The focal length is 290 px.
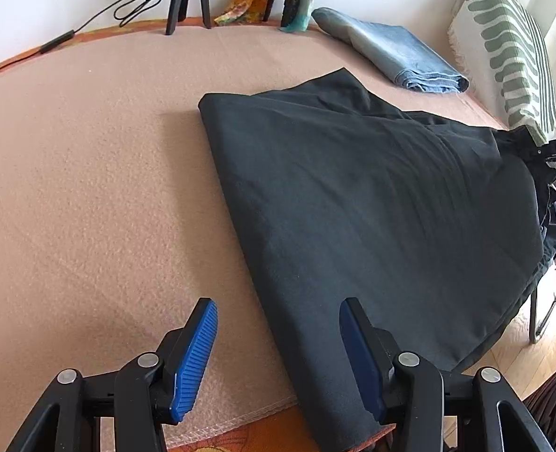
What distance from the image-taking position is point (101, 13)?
325 millimetres

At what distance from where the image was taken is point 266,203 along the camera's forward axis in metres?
0.164

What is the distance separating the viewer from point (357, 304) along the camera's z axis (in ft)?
0.331

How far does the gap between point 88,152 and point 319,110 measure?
0.190m

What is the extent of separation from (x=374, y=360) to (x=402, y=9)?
845mm

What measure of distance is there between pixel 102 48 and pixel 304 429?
1.498 feet

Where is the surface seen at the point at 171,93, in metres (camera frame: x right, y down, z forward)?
(-0.102, -0.127, 0.244)

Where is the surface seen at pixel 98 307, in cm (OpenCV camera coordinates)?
(-9.2, 4.1, 12.4)

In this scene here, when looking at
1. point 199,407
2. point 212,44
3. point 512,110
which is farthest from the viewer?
point 512,110

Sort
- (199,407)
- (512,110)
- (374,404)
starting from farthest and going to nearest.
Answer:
1. (512,110)
2. (199,407)
3. (374,404)

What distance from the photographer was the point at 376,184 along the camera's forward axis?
0.643ft

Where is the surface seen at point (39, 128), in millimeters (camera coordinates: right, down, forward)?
(-214, -89, 182)

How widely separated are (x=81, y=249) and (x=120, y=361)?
0.227 ft

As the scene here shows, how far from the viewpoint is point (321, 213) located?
0.171 m

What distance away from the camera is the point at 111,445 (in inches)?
3.34

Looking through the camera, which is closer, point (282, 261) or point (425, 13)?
point (282, 261)

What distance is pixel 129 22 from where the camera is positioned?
1.170 ft

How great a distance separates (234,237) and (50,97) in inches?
10.06

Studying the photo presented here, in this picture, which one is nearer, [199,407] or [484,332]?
[199,407]

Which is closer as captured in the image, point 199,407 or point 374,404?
point 374,404

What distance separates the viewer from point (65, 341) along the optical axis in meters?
0.108

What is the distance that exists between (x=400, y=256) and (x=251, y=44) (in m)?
0.348

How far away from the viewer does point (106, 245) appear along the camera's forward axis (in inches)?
5.69
